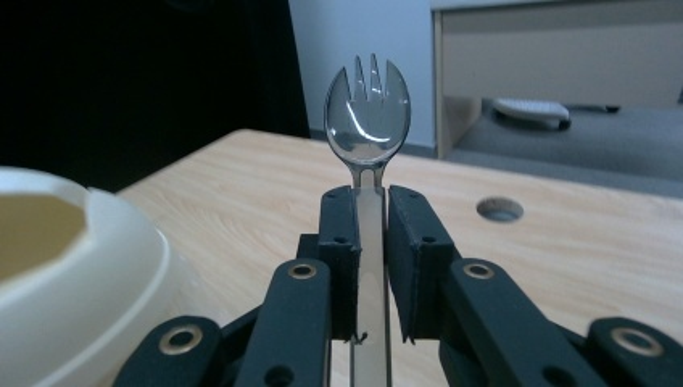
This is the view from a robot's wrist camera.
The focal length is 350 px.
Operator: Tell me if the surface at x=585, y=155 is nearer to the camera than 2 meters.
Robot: yes
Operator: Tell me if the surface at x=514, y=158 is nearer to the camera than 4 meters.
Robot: yes
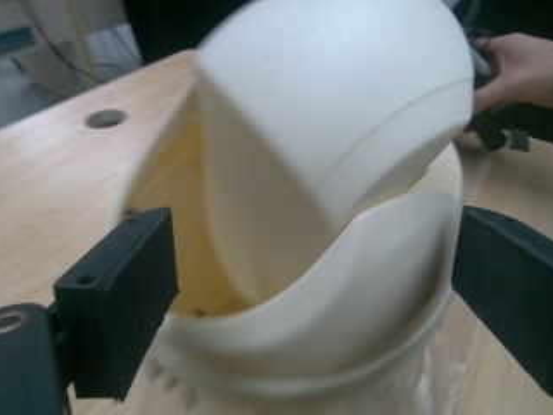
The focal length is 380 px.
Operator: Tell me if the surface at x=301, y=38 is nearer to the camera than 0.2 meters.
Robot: yes
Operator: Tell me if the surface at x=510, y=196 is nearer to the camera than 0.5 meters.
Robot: yes
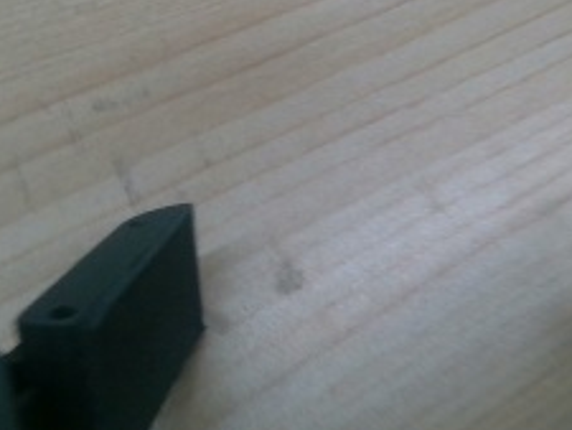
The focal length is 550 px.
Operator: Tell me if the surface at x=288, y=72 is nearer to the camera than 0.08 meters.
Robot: no
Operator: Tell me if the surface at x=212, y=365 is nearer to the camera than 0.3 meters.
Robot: yes
